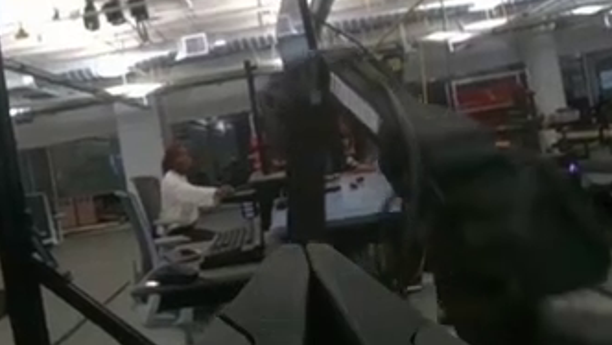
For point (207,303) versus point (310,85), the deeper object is point (207,303).
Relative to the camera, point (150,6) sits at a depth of 4.64 metres.
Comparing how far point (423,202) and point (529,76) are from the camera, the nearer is point (423,202).
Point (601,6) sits 4.90 metres from the camera.
